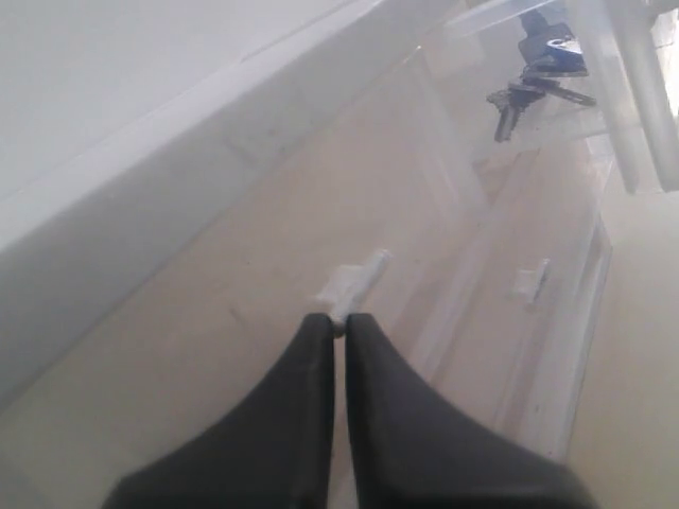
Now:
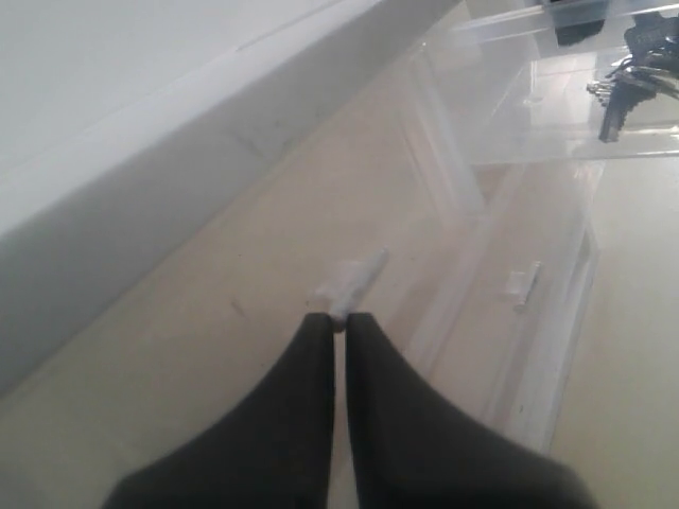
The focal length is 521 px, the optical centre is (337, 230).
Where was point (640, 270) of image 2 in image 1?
[652, 266]
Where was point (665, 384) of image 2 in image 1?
out of view
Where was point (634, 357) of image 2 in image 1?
[650, 353]
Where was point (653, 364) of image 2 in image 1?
[668, 359]
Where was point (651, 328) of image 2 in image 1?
[666, 323]
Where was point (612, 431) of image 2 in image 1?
[630, 427]
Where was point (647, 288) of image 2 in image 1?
[660, 283]
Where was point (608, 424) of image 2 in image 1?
[625, 421]
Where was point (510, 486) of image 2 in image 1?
on the gripper
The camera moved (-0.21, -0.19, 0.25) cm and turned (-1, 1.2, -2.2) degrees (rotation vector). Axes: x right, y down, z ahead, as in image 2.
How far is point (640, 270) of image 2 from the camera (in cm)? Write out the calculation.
Same point in image 1: (652, 266)
Lens distortion: small
With the camera's turn undone = (652, 266) rotated by (1, -1.2, 2.2) degrees = (635, 268)
Shift in x = 635 - 640 = -5 px, too small to triangulate
Depth ≈ 36.2 cm
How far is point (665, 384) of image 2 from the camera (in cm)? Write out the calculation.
Same point in image 1: out of view, so can't triangulate
Depth ≈ 28.6 cm
